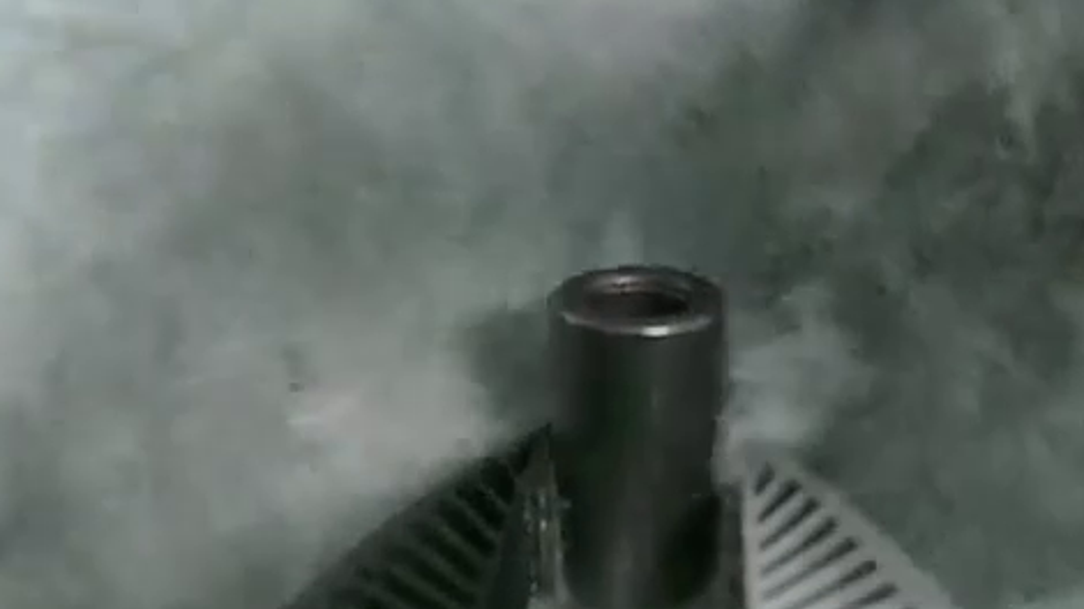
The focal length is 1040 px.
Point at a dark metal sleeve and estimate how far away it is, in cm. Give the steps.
Pixel: (637, 423)
Opposite edges: (638, 266), (638, 607)
Span in pixels = 607 - 266 = 341 px
Actual span ≈ 3.9 cm
Distance = focal length × actual span / span in pixels = 1040 × 3.9 / 341 = 11.9 cm
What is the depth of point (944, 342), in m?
0.127
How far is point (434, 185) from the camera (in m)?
0.141
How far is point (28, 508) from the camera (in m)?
0.146
